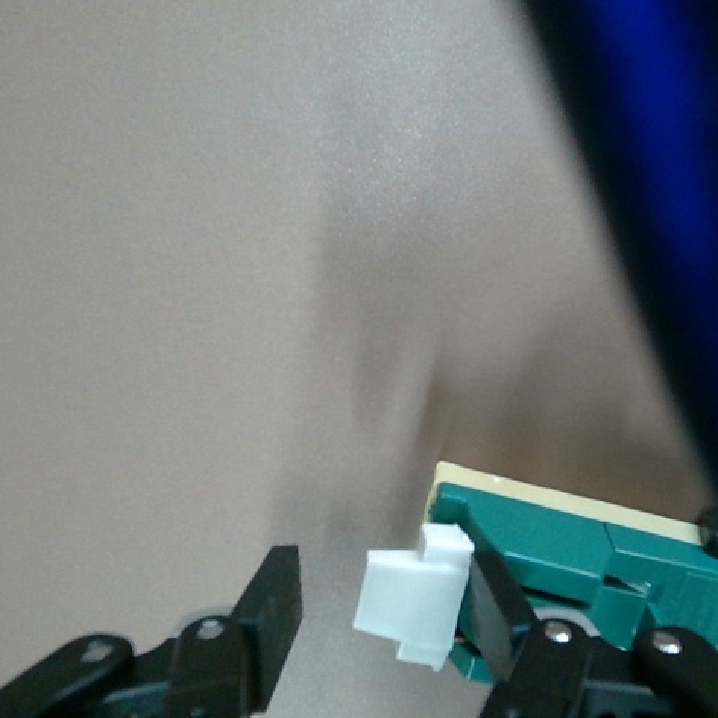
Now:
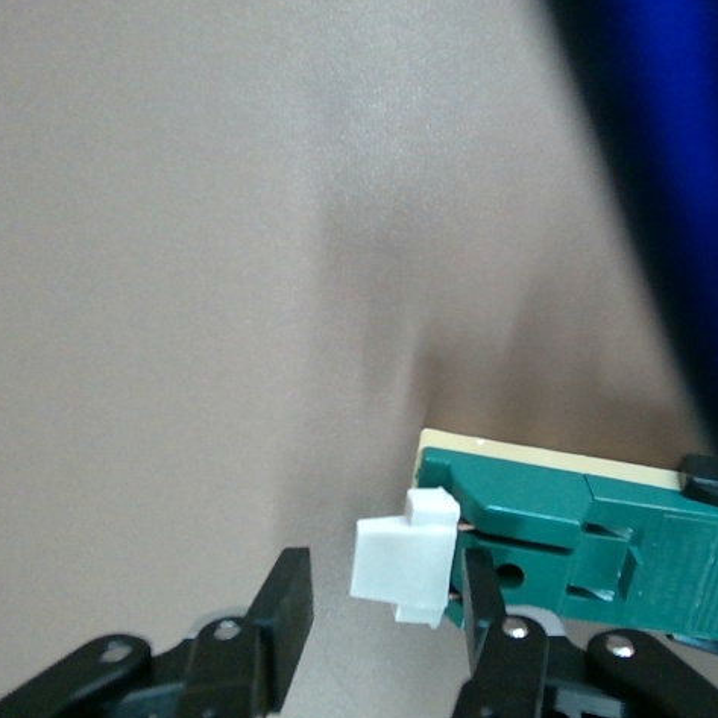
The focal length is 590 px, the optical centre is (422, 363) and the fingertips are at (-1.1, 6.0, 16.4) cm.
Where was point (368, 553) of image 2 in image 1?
[375, 586]
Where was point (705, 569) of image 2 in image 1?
out of view
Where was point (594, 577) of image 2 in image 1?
[609, 633]
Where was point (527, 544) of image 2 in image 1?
[542, 594]
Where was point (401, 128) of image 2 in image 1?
[435, 155]
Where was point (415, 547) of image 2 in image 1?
[424, 584]
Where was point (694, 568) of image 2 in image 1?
[713, 630]
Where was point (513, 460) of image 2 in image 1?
[531, 502]
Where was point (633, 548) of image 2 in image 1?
[652, 605]
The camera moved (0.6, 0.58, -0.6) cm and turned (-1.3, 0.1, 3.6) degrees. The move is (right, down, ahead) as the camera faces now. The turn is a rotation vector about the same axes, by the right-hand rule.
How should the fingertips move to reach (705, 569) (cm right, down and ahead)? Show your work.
Match in image 1: out of view, so can't triangulate
Estimated depth ≈ 17.6 cm
Right of the camera = (x - centre x) * depth / focal length = (705 - 422) * 17.6 / 590 = 8.4 cm
Down from the camera = (y - centre y) * depth / focal length = (569 - 363) * 17.6 / 590 = 6.1 cm
From the fingertips = (right, down, depth) - fingertips = (8.4, 6.1, 17.6) - (-1.1, 6.0, 16.4) = (9.5, 0.1, 1.2) cm
Is that point where the fingertips would close? no
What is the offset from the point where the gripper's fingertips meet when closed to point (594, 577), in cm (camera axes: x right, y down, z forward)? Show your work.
Match in image 1: (609, 633)
Lens distortion: small
With the camera's turn undone = (609, 633) rotated by (1.3, -0.1, -3.6) degrees = (622, 605)
Shift in x = 622 - 594 = 28 px
Pixels from centre = 622 - 422 = 200 px
Depth = (focal length * move right - pixels from centre * move ahead) / shift = (590 * 0.6 - 200 * (-0.6)) / 28 = (354 - (-120)) / 28 = 474 / 28 = 16.9 cm
Right of the camera = (x - centre x) * depth / focal length = (594 - 422) * 16.9 / 590 = 4.9 cm
Down from the camera = (y - centre y) * depth / focal length = (577 - 363) * 16.9 / 590 = 6.1 cm
From the fingertips = (right, down, depth) - fingertips = (4.9, 6.1, 16.9) - (-1.1, 6.0, 16.4) = (6.0, 0.1, 0.5) cm
Is that point where the fingertips would close? no
